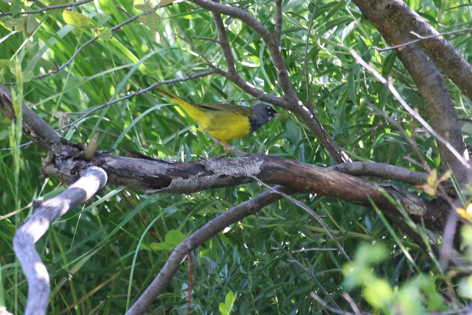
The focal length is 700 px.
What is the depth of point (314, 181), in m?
0.485
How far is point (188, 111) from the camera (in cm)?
67.3
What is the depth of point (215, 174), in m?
0.474
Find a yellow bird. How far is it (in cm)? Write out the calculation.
Position in the image: (225, 117)
Edges: (155, 88), (279, 115)
Apparent size = sqrt((279 - 155)**2 + (115 - 88)**2) = 127 px
Actual size ~ 13.0 cm
Depth = focal length * actual size / apparent size = 700 * 13.0 / 127 = 71.7 cm
